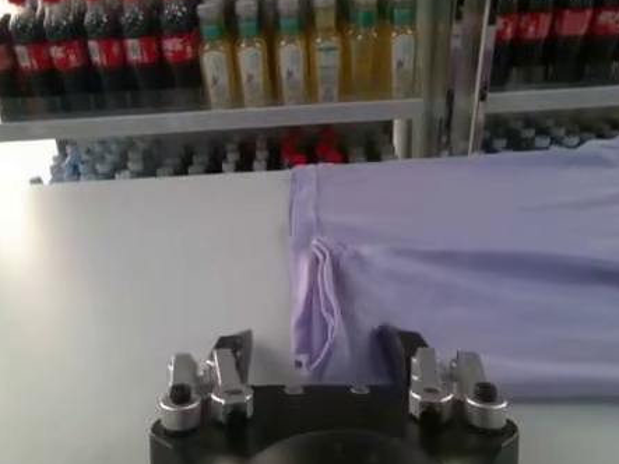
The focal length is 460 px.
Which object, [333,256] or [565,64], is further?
[565,64]

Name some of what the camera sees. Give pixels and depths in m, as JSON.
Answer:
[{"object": "T-shirt", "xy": [541, 262], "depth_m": 0.290}]

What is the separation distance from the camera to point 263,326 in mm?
250

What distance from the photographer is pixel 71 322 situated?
25.4 cm

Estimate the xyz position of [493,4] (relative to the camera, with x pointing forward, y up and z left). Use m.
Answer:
(0.749, 0.369, -0.300)

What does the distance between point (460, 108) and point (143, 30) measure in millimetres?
597

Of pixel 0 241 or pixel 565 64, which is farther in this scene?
pixel 565 64

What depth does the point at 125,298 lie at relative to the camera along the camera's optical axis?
272mm

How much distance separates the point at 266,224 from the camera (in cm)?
34.6

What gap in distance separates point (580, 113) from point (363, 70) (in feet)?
2.169

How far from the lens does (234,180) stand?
41.0 cm

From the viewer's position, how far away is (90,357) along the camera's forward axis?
0.758 ft

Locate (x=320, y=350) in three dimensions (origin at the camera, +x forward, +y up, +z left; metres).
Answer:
(0.235, -0.060, -0.005)

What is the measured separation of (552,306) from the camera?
266mm

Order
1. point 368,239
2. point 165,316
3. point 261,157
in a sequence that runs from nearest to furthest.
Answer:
point 165,316
point 368,239
point 261,157

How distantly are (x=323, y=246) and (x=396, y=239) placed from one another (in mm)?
54

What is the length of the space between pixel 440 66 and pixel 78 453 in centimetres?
86.5

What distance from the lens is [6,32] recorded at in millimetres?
826
